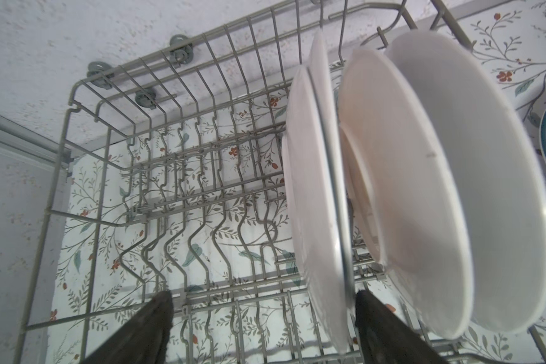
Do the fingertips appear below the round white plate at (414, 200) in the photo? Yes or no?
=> Yes.
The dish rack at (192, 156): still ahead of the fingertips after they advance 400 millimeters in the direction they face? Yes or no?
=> No.
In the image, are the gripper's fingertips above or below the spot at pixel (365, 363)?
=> Above.
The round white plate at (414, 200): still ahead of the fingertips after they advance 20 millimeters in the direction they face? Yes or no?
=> No.
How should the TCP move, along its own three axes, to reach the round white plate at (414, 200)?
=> 60 millimeters to the right, then 45 millimeters up, then 9 millimeters forward.
